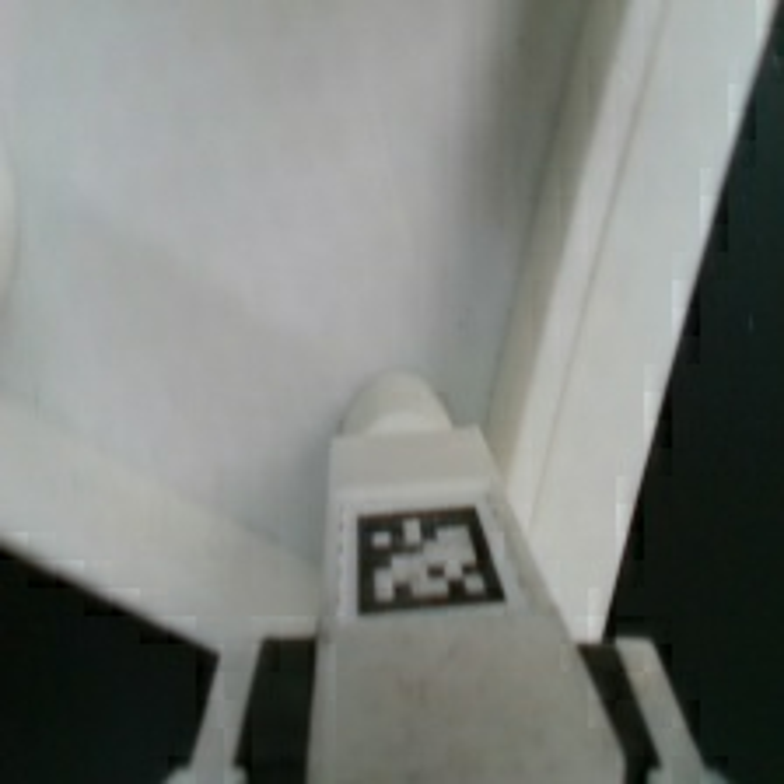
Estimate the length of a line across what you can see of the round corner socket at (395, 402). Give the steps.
Actual span ≈ 2.1 cm
Opposite edges: (355, 402), (439, 402)
Span in the image = 439 - 355 = 84 px
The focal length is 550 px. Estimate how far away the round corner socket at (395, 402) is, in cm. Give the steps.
Depth = focal length × actual span / span in the image = 550 × 2.1 / 84 = 13.8 cm
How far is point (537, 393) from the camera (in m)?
0.119
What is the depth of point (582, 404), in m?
0.119
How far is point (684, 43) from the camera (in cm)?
11.1
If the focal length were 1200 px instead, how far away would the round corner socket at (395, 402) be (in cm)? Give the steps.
Depth = focal length × actual span / span in the image = 1200 × 2.1 / 84 = 30.0 cm
